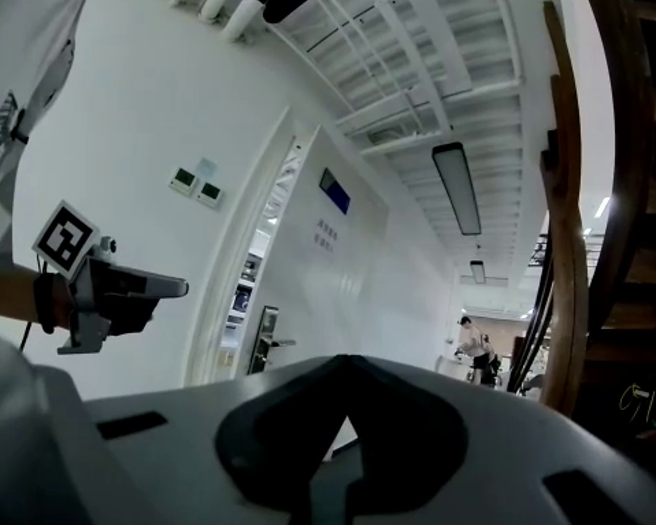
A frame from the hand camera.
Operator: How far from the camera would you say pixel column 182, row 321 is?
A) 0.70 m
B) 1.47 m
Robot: A) 0.70 m
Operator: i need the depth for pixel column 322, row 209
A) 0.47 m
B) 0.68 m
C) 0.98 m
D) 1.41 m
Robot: C) 0.98 m
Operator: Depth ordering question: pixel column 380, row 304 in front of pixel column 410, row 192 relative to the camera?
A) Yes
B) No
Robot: A) Yes
